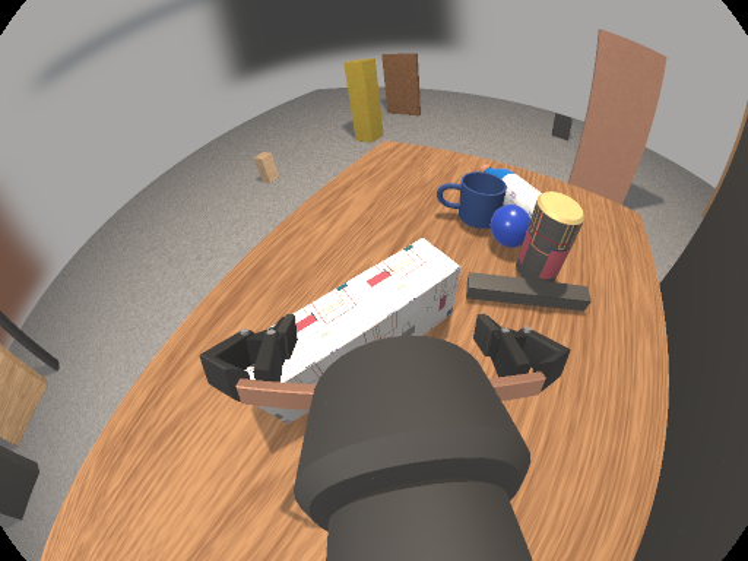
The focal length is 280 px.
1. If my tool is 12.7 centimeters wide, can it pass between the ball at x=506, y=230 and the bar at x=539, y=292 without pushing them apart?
no
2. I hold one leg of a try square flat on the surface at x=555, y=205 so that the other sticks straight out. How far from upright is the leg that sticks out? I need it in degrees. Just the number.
1
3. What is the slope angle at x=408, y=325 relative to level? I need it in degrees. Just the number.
90
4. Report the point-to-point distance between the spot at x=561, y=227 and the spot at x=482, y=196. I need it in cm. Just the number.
15.0
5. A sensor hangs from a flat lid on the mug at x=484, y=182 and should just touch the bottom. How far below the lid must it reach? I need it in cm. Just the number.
6.6
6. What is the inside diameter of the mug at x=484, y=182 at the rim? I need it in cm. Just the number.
7.0
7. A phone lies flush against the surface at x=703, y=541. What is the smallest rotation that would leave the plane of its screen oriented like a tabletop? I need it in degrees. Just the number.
90
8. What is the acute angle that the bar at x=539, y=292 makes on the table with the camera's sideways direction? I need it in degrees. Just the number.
13
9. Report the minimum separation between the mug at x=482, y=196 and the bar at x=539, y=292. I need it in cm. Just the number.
12.1
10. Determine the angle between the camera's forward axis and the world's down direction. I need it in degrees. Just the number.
41
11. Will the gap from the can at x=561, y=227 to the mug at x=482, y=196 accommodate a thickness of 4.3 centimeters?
yes
